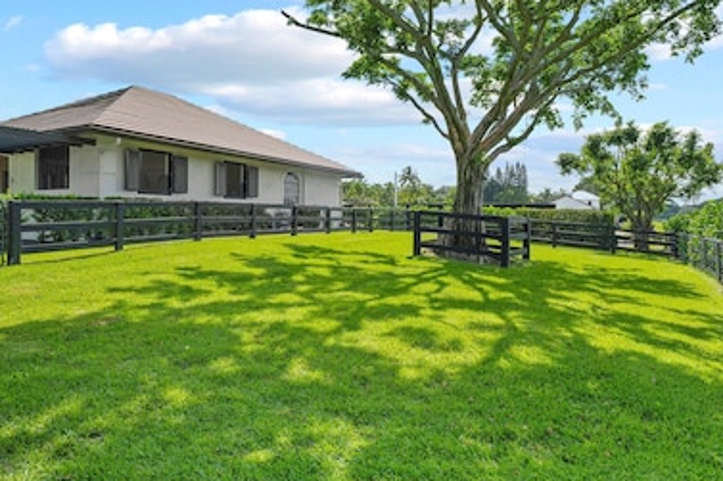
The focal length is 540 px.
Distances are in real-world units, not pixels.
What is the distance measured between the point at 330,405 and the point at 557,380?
1.96 metres

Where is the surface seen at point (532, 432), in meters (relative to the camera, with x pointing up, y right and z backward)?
(-1.19, 1.04, -3.66)

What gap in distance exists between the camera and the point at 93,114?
586 inches

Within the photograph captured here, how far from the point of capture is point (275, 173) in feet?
73.0

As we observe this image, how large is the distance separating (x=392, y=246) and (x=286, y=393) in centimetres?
1179

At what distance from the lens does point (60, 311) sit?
586 cm

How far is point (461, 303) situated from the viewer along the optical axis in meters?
7.65

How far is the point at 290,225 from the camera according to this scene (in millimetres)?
17925

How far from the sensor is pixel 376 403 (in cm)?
393

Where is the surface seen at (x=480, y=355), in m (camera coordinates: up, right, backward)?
(-1.05, 1.05, -5.26)

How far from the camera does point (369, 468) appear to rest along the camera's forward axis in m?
3.02

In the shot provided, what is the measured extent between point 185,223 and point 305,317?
865 cm

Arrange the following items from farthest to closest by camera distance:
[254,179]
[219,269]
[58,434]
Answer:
1. [254,179]
2. [219,269]
3. [58,434]

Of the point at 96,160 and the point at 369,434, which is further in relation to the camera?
the point at 96,160

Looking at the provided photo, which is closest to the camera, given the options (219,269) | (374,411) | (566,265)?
(374,411)

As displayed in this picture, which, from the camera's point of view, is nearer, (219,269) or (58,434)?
(58,434)

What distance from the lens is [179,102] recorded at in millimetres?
21621

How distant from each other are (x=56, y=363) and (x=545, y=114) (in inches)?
651

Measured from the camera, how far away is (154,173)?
16.0 metres

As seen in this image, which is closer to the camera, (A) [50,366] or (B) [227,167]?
(A) [50,366]

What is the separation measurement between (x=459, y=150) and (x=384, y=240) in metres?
4.30

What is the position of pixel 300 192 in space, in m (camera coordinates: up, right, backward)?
(2.20, -2.89, -24.20)

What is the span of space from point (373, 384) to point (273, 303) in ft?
9.61
